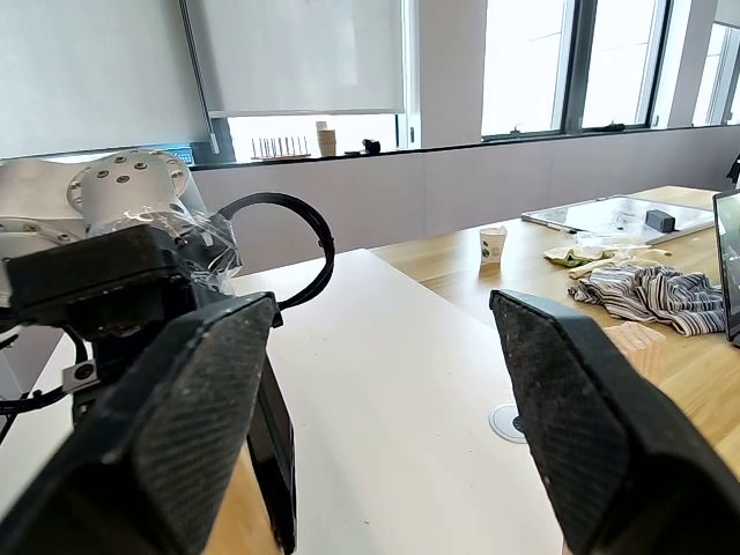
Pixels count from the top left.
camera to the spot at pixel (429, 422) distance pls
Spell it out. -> Forty centimetres
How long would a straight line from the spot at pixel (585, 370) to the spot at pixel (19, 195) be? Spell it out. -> Twenty-six centimetres
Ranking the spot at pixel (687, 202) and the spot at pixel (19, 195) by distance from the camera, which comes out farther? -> The spot at pixel (687, 202)
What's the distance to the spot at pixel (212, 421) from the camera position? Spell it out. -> Seven centimetres
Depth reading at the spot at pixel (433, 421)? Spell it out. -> Forty-one centimetres
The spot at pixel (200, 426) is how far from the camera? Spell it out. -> Six centimetres
